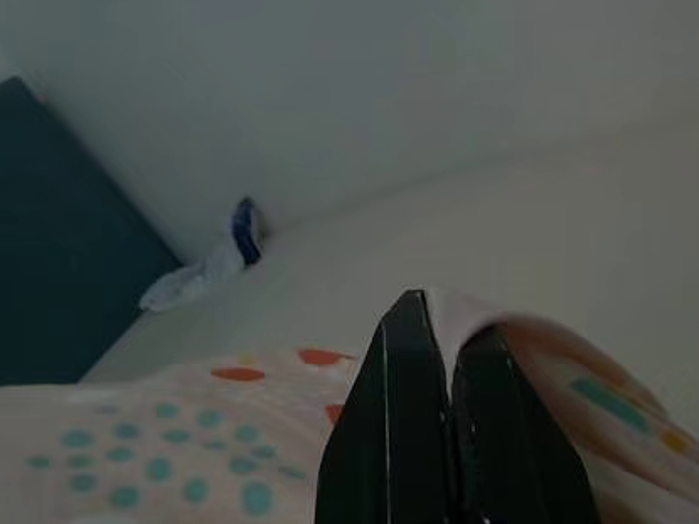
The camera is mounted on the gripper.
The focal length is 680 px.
depth of point 465,514
[cm] A rough figure will do.
7
depth of point 455,437
[cm] A rough figure will do.
8
depth of point 223,255
[cm] A rough figure will do.
131
depth of point 485,457
[cm] A rough figure will do.
7
depth of point 637,491
[cm] A rough figure will do.
10
depth of point 268,241
[cm] A rough figure will do.
127
